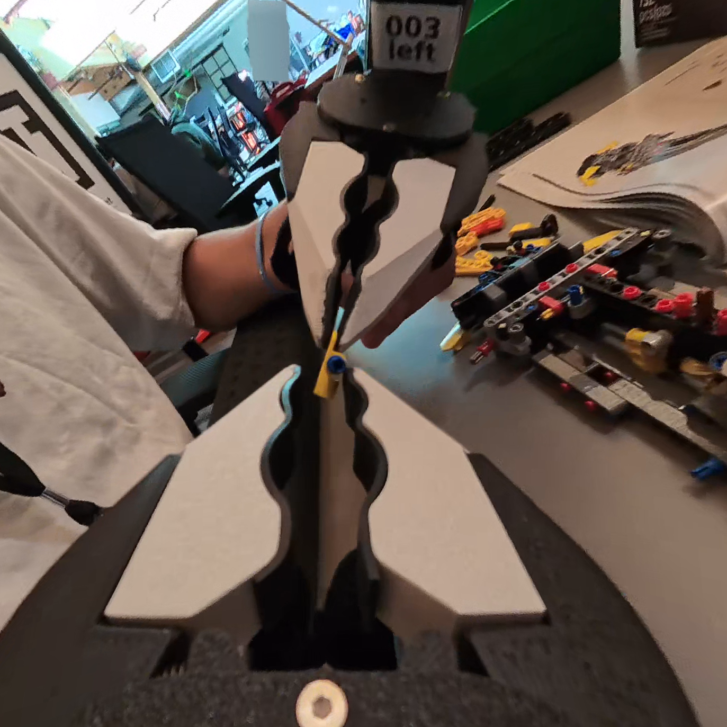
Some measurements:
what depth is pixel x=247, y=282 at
About 15.9 inches from the camera.
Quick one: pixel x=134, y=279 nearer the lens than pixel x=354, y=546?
No
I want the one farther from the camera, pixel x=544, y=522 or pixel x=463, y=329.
Pixel x=463, y=329 lies farther out.
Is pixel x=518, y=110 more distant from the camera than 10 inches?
Yes
